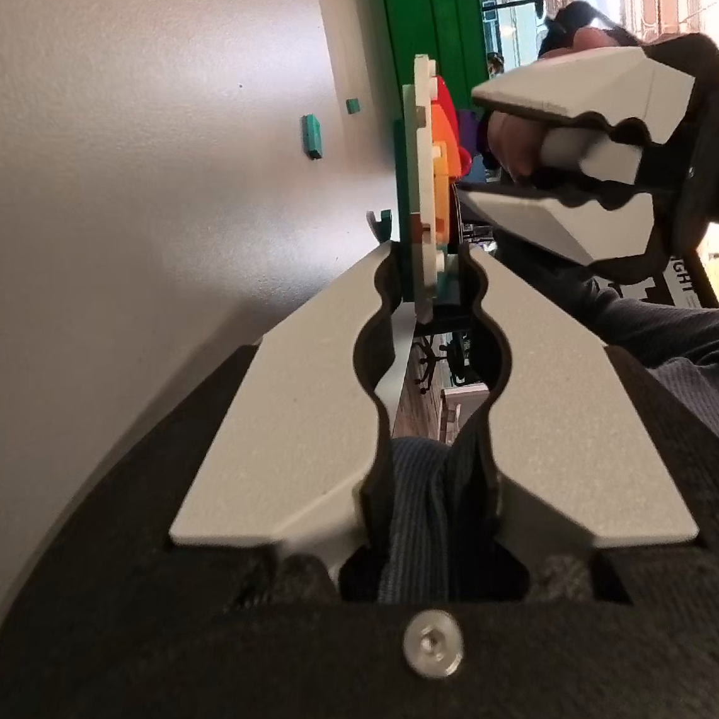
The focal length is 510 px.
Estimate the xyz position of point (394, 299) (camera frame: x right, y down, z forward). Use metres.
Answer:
(0.009, -0.014, 0.117)

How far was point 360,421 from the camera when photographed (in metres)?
0.082

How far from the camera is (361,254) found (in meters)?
0.272

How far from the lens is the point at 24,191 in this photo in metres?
0.075

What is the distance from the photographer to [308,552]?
7.0 cm

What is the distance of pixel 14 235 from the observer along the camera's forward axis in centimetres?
7.4

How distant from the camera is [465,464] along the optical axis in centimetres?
24.2

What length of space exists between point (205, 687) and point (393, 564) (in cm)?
17.5

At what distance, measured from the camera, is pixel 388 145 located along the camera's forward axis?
415 millimetres

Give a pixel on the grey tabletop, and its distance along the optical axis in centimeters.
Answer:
(63, 86), 8.3 centimeters

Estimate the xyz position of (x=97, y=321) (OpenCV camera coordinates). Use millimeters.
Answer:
(-39, -7, 87)

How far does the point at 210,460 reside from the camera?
0.262 ft
